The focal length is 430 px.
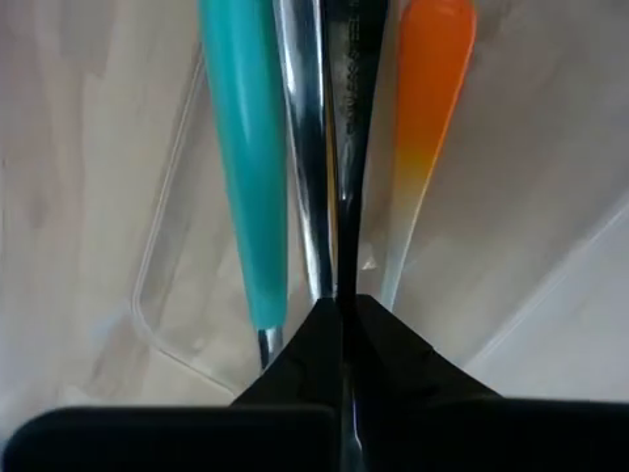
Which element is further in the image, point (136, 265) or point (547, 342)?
point (136, 265)

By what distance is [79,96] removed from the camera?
14.1 centimetres

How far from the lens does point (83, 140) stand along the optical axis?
149 mm

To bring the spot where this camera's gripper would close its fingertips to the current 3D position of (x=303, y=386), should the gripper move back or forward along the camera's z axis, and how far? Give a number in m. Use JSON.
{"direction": "back", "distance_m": 0.047}

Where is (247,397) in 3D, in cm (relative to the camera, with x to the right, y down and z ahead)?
(-1.0, 2.3, 6.0)

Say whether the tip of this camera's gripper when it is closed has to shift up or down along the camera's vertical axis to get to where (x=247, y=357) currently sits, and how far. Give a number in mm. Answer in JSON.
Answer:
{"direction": "down", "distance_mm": 29}

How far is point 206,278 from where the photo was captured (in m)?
0.160

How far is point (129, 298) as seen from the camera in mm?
177

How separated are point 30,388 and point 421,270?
23.4 centimetres

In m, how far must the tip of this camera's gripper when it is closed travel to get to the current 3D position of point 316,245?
0.019

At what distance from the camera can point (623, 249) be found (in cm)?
11.5

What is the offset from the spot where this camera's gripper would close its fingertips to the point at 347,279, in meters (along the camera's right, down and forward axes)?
(0.002, -0.009, -0.005)

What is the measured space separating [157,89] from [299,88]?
6.0cm

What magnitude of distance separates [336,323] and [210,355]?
108 mm

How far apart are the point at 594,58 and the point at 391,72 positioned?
0.046 meters

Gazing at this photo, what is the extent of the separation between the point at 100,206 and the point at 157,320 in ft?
0.174

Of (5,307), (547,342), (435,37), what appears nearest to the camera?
(435,37)

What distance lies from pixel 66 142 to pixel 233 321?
0.299 ft

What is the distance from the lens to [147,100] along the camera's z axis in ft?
0.441

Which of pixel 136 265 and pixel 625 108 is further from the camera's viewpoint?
pixel 136 265

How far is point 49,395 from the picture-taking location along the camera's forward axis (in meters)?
0.232

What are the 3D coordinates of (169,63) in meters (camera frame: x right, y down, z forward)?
(-0.044, -0.052, 0.127)

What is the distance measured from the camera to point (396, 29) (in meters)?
0.101

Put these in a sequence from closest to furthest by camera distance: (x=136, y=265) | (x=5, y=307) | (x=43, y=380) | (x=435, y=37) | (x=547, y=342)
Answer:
(x=435, y=37), (x=547, y=342), (x=136, y=265), (x=5, y=307), (x=43, y=380)

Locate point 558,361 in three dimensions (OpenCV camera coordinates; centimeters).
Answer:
(7.7, 3.9, 13.4)

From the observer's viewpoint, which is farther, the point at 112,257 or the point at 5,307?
the point at 5,307

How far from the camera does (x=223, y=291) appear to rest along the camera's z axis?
16.0 centimetres
